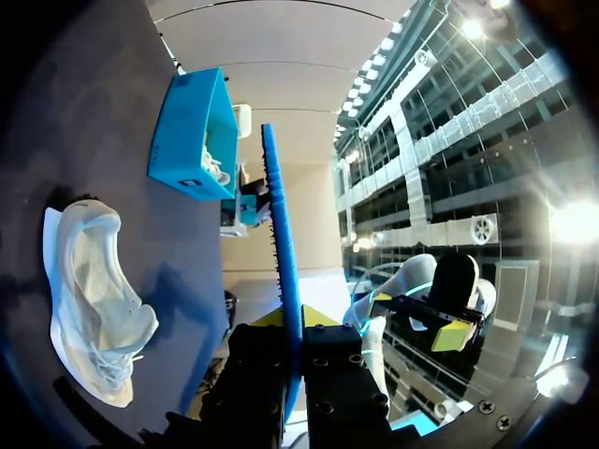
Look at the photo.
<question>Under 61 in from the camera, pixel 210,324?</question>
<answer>Yes</answer>
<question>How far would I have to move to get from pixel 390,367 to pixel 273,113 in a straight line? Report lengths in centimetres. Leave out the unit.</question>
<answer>772.8</answer>
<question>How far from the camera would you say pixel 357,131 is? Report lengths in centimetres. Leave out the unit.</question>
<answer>664.5</answer>
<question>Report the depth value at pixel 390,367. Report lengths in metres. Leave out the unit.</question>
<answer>5.074</answer>
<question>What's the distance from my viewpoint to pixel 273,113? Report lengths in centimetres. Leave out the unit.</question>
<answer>222.3</answer>
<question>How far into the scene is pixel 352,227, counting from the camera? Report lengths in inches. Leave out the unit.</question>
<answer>296.8</answer>
